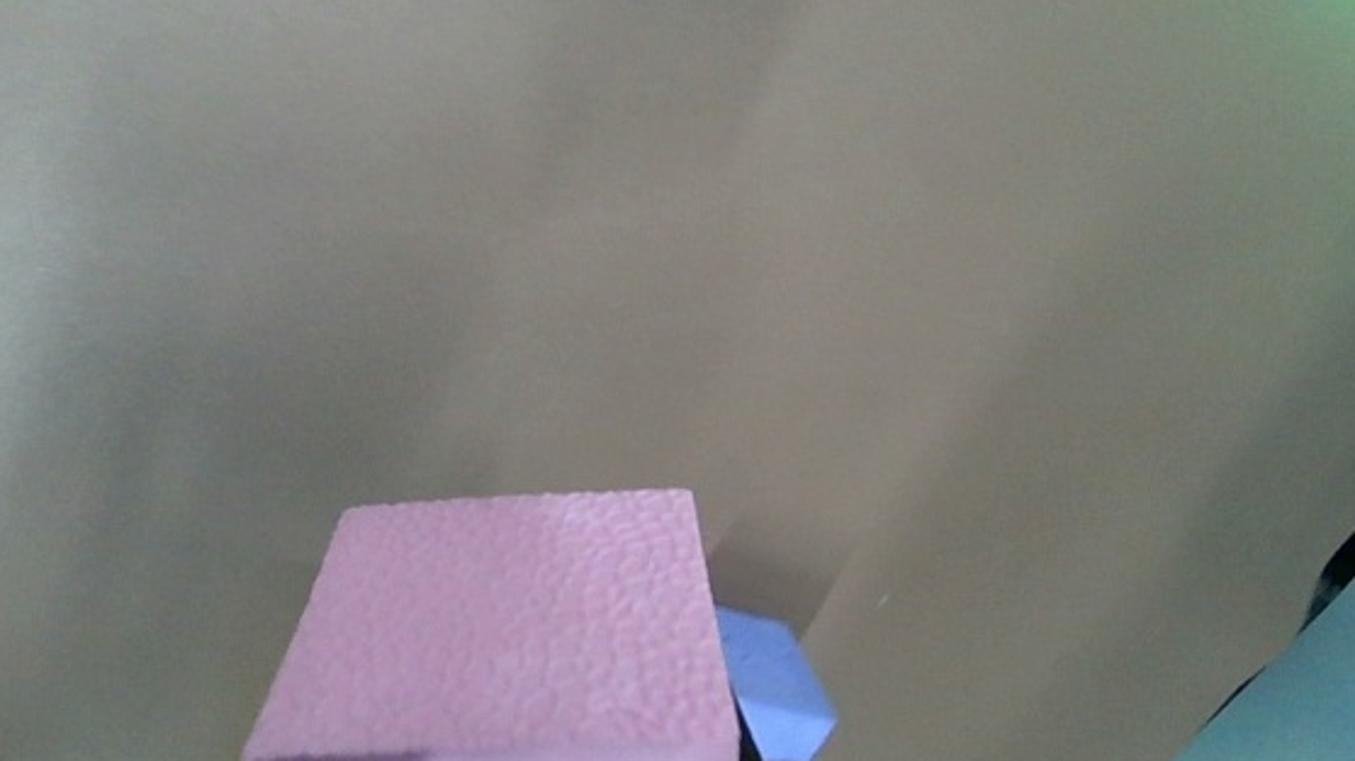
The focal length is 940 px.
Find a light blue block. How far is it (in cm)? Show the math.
Location: (789, 716)
Endpoints: (751, 617), (807, 759)
Size in the image = sqrt((807 - 751)^2 + (759 - 617)^2) = 153 px
Real size: about 6.3 cm
Depth = focal length * real size / size in the image = 940 * 6.3 / 153 = 38.7 cm
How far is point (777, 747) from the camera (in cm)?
37.7
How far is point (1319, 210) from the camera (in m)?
0.413
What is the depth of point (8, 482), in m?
0.297
